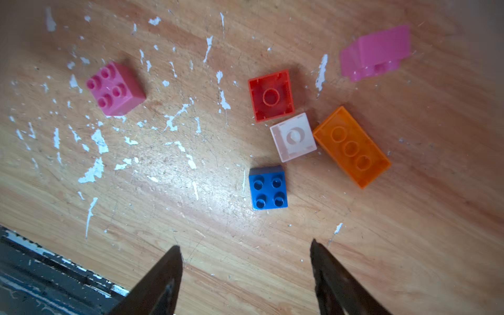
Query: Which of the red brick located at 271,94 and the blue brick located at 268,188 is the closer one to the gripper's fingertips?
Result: blue brick
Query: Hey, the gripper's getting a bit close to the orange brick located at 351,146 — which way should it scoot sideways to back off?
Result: left
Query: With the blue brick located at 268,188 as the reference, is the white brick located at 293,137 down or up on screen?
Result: up
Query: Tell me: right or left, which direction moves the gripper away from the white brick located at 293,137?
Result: left
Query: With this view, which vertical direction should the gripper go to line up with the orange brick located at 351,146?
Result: up
